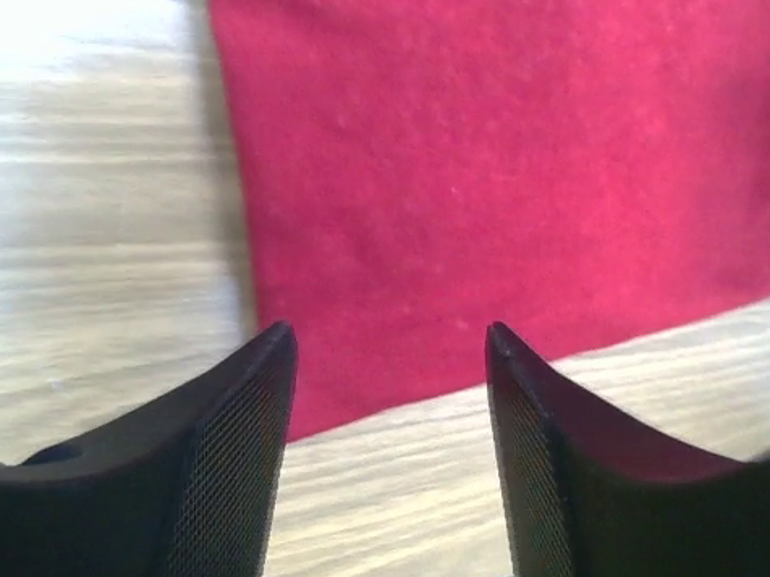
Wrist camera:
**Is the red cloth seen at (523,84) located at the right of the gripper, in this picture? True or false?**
True

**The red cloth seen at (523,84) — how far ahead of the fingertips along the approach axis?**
About 10.8 cm.

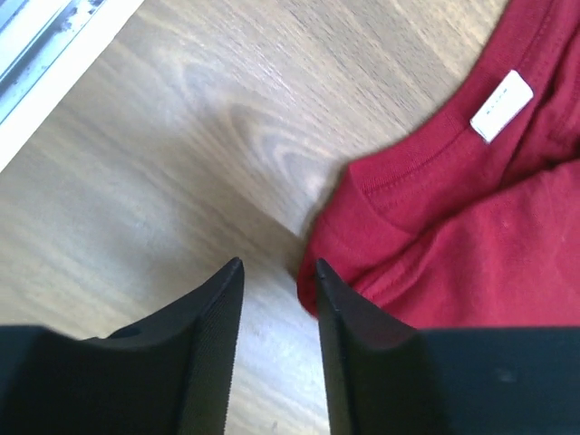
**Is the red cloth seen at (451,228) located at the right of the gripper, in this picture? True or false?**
True

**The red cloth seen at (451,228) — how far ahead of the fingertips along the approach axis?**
About 2.0 cm.

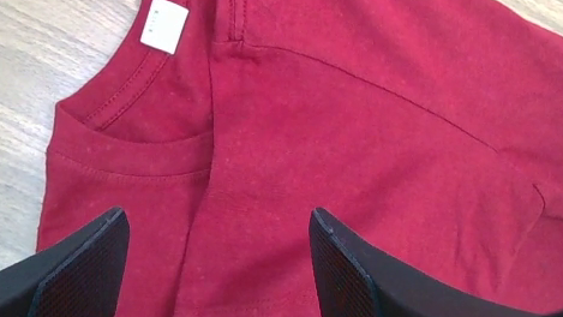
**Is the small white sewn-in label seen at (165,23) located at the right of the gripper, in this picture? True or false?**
False

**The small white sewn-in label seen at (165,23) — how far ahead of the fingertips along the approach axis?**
About 14.3 cm.

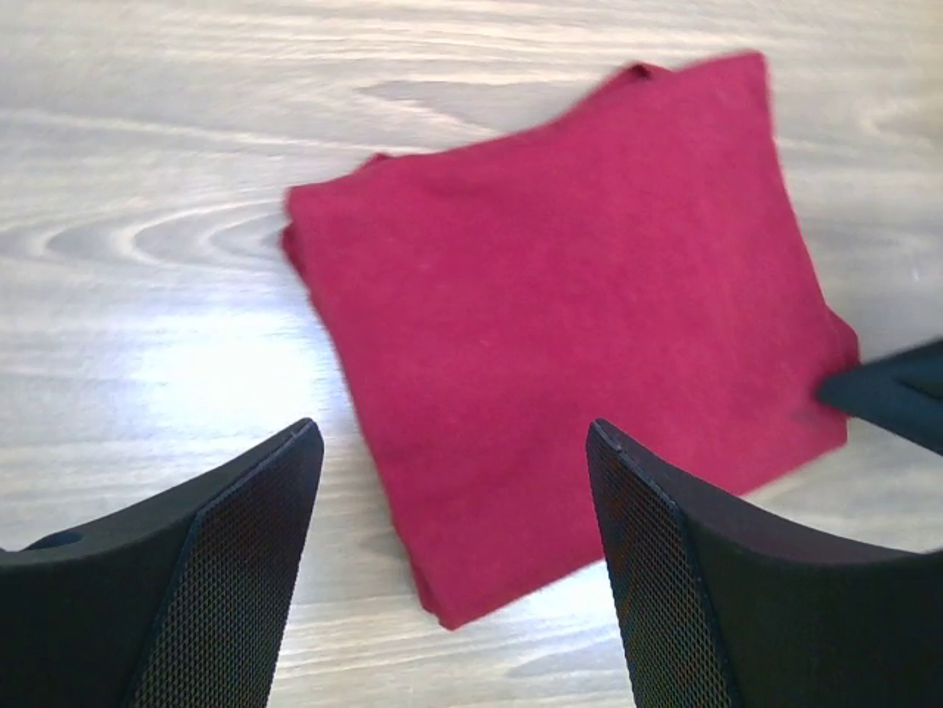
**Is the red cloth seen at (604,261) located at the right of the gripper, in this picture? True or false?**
True

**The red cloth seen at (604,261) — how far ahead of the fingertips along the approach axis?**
About 13.2 cm.

